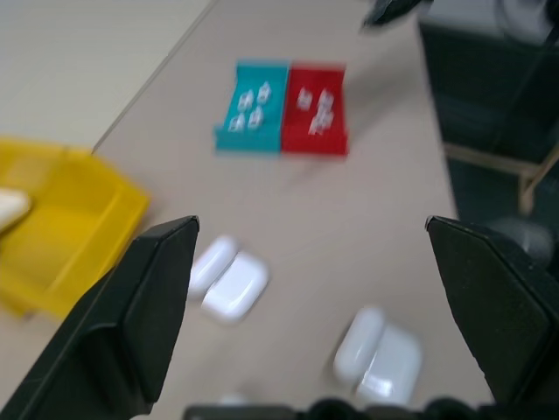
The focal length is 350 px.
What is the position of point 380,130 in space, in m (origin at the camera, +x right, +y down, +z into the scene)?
(0.106, -0.083, 0.361)

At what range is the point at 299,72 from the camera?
0.41 meters

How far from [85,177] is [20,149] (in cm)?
5.0

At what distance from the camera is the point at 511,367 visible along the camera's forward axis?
68 mm

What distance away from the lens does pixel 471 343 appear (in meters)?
0.08

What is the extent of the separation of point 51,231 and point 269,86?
27.2 cm

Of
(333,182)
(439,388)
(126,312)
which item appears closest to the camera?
(126,312)

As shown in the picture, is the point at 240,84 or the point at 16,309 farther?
the point at 240,84

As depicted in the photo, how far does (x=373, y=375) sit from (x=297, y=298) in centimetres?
7.1

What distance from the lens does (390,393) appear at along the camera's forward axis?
7.48 inches

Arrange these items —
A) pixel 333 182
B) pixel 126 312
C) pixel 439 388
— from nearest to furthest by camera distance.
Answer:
1. pixel 126 312
2. pixel 439 388
3. pixel 333 182

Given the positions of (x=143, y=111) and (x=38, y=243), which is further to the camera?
(x=143, y=111)

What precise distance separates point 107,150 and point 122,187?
11.2cm

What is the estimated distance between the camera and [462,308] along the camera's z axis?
0.09 metres

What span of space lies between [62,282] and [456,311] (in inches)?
8.52

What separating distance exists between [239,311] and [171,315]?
0.16m

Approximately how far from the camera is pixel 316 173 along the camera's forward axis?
32.4 centimetres

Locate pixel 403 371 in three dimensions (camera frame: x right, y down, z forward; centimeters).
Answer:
(7.0, 9.2, 19.3)

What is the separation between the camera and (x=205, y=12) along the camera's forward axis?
1.820 feet

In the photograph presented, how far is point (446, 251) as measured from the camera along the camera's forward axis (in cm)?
9.5

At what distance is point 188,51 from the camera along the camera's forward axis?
1.557 ft

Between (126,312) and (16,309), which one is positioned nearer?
(126,312)

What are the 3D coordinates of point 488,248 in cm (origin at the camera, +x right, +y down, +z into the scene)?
(4.7, 0.9, 7.6)
